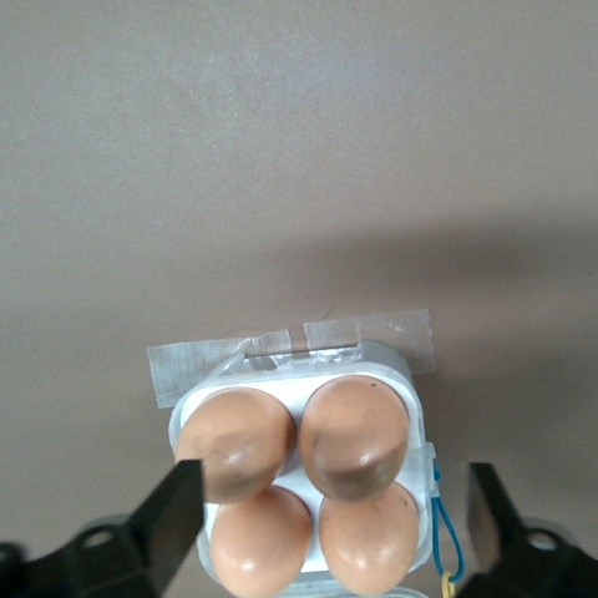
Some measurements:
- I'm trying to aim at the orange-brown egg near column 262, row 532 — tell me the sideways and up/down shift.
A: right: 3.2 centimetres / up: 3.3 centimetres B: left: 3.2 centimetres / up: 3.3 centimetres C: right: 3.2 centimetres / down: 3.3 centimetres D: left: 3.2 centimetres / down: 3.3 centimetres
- D
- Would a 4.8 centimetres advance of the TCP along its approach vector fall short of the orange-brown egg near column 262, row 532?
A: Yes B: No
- B
